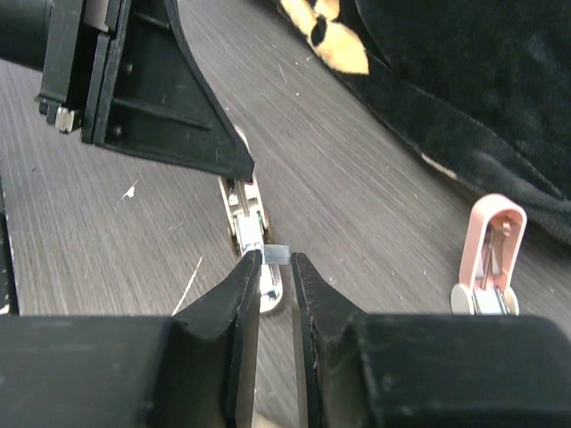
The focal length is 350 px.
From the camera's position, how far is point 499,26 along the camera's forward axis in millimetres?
211

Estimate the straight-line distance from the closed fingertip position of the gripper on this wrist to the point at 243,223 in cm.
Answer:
7.4

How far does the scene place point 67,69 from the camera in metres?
0.14

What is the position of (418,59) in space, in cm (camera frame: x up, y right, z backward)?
(11.9, 10.4, -26.1)

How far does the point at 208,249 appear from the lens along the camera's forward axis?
0.851 ft

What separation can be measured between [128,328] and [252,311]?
0.204ft

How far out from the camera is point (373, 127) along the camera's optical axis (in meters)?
0.32

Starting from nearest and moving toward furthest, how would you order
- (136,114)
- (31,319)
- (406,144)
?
(31,319) < (136,114) < (406,144)

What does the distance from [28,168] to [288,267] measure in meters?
0.27

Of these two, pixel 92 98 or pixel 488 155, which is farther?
pixel 488 155

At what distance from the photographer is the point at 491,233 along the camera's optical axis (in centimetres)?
18.5

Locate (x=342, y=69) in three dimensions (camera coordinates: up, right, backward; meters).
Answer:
(0.145, 0.060, -0.340)

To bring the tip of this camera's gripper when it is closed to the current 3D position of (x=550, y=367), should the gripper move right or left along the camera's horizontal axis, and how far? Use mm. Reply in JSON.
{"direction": "right", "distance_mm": 27}

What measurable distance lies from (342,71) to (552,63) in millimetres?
183

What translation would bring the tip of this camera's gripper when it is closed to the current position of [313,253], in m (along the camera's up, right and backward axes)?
(-0.008, 0.026, -0.101)

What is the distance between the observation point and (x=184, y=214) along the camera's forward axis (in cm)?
28.0

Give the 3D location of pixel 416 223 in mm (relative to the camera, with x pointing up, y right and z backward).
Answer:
(-4, 100, -258)

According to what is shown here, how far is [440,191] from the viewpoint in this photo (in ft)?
0.90

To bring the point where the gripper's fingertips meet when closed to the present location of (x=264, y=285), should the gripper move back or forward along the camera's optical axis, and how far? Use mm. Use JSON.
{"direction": "forward", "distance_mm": 71}

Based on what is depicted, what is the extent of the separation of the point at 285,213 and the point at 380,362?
241 mm

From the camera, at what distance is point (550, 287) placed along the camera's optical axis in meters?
0.22

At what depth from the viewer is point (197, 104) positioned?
0.18m

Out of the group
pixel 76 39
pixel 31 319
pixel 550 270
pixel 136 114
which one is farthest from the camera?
pixel 550 270

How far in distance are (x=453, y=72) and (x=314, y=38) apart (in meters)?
0.18

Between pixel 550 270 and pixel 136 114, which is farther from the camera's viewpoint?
pixel 550 270

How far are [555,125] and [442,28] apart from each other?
99mm

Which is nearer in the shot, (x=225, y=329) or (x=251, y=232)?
(x=225, y=329)
